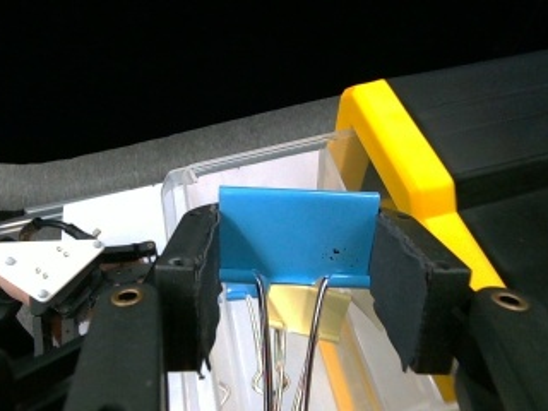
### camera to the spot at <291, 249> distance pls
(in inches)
4

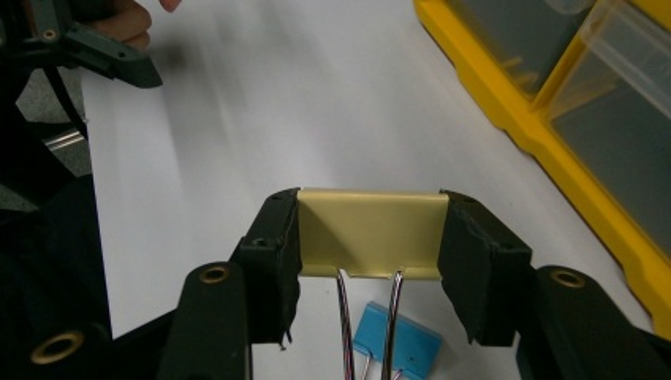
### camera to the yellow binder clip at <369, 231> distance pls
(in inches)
3

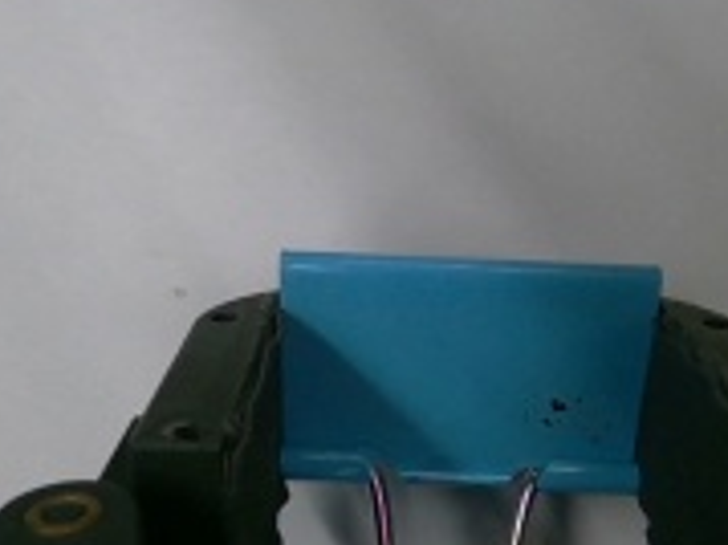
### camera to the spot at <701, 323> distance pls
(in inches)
4

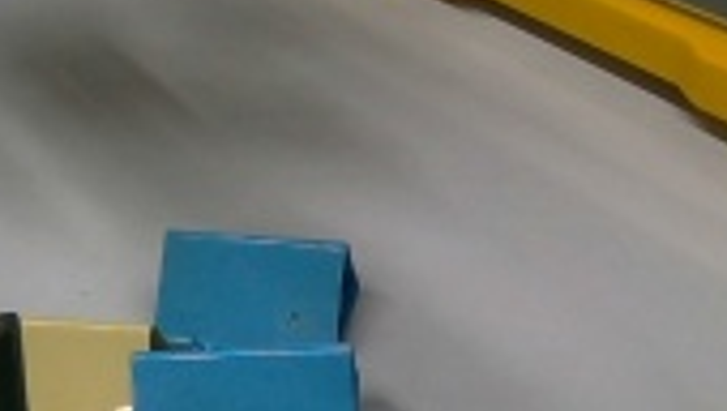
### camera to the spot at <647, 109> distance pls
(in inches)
10

